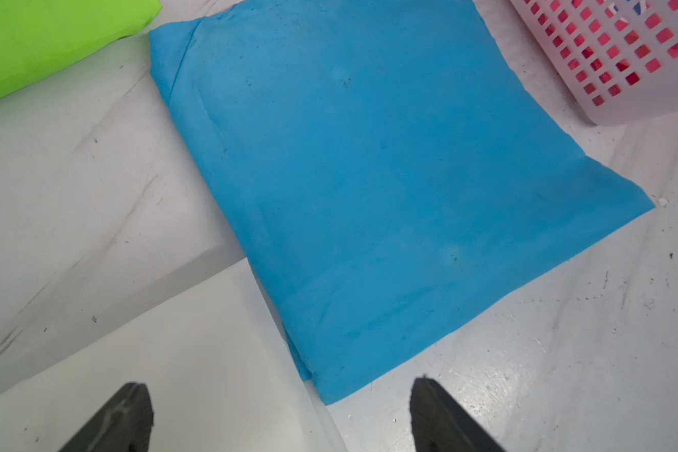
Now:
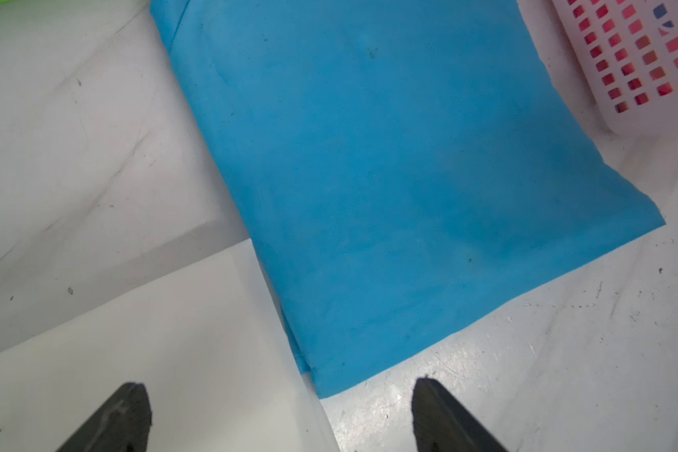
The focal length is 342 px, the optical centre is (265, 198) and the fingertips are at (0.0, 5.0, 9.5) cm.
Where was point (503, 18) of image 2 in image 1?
[470, 36]
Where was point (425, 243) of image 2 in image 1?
[410, 247]
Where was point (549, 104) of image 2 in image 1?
[523, 108]
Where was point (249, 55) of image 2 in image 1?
[236, 99]
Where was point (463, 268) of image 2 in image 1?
[450, 267]
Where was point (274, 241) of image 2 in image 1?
[268, 258]
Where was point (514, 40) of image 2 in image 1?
[481, 54]
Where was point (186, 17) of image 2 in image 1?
[181, 74]
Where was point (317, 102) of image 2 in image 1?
[299, 131]
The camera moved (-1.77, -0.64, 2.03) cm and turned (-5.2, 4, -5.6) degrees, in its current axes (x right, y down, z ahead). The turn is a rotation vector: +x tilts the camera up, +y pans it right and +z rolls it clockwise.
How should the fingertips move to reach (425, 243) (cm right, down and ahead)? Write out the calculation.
Match in image 1: (410, 247)
Lens distortion: small
With the camera's turn undone = (410, 247) rotated by (5.2, -4, 5.6) degrees = (378, 227)
Shift in x = 378 - 425 = -47 px
Pixels from centre = 378 - 265 = 113 px
Depth = (focal length * move right - pixels from centre * move ahead) / shift = (342 * (-1.77) - 113 * 2.03) / (-47) = (-605.34 - 229.39) / (-47) = -834.73 / (-47) = 17.8 cm
Right of the camera = (x - centre x) * depth / focal length = (425 - 265) * 17.8 / 342 = 8.3 cm
Down from the camera = (y - centre y) * depth / focal length = (243 - 198) * 17.8 / 342 = 2.3 cm
Offset = (right, down, depth) - fingertips = (8.3, 2.3, 17.8) - (0.0, 5.0, 9.5) = (8.3, -2.7, 8.3) cm
Would closing now pinch that exact spot? no
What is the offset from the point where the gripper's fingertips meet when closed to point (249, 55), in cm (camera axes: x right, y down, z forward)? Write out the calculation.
Match in image 1: (236, 99)
Lens distortion: small
With the camera's turn undone = (236, 99) rotated by (5.2, -4, 5.6) degrees = (222, 60)
Shift in x = 222 - 249 = -27 px
Pixels from centre = 222 - 265 = -43 px
Depth = (focal length * move right - pixels from centre * move ahead) / shift = (342 * (-1.77) - (-43) * 2.03) / (-27) = (-605.34 - (-87.29)) / (-27) = -518.05 / (-27) = 19.2 cm
Right of the camera: about -0.9 cm
Down from the camera: about -7.5 cm
Offset = (right, down, depth) - fingertips = (-0.9, -7.5, 19.2) - (0.0, 5.0, 9.5) = (-0.9, -12.5, 9.7) cm
Would closing now pinch that exact spot? no
